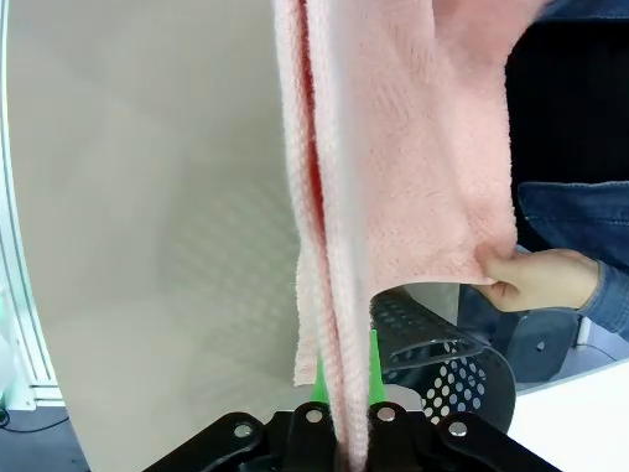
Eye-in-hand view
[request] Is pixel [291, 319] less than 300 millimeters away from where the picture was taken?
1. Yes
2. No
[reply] 2
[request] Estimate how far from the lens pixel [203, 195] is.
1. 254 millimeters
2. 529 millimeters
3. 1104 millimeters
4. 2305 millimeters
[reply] 2
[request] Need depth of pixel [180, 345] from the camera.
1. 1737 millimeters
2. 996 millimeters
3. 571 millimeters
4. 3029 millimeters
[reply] 3
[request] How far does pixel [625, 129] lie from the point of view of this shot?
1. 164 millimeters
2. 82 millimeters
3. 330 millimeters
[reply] 3
